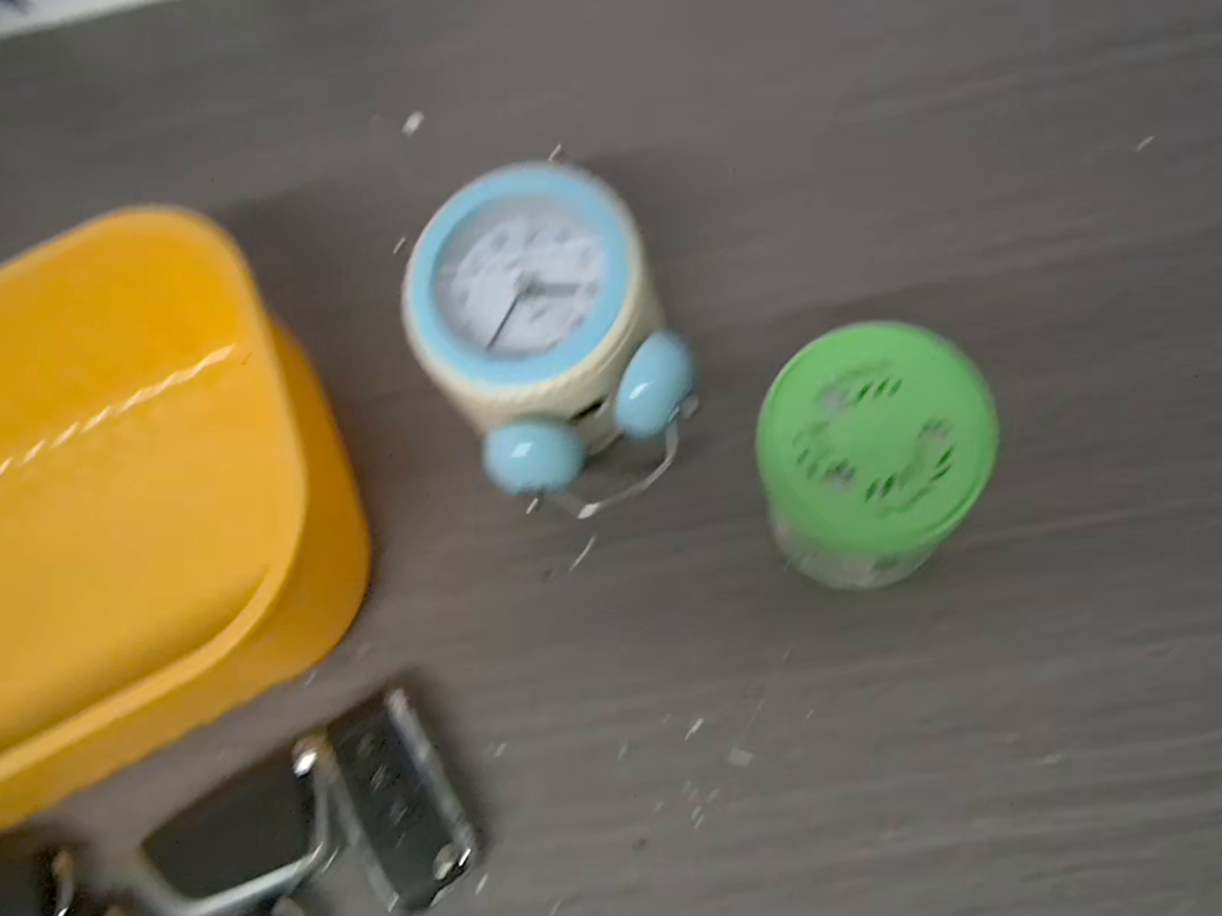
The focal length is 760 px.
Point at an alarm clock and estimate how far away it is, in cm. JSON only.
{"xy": [542, 343], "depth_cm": 25.4}
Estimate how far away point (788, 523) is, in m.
0.233
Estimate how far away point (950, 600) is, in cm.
26.4
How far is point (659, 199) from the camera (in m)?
0.332
